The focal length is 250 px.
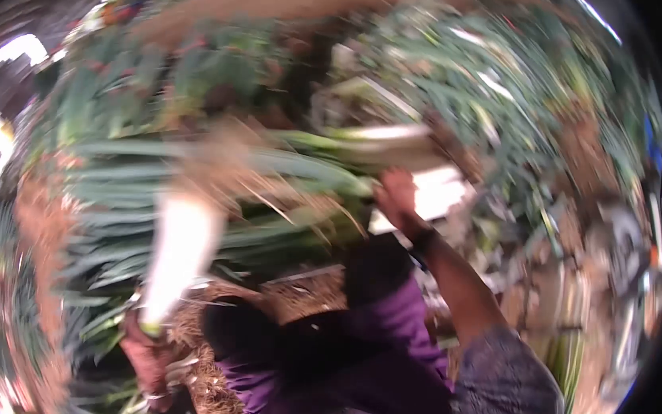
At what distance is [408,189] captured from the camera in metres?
0.481

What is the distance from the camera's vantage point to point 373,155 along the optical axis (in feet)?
1.904

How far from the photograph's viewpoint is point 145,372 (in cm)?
22.5

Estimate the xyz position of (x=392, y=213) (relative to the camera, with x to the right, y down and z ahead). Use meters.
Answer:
(0.120, 0.014, 0.471)

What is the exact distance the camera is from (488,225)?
790 millimetres

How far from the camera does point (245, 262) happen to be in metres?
0.490

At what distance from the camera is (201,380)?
53.3 cm

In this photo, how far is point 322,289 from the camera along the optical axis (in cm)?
77.4

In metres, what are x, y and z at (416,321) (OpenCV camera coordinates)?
(0.150, 0.196, 0.372)

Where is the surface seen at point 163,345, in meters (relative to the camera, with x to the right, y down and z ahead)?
(-0.242, 0.212, 0.259)

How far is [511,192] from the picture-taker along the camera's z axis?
32.57 inches

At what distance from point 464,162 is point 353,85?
598mm

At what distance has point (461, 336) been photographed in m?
0.264

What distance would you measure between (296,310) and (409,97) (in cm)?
87.3
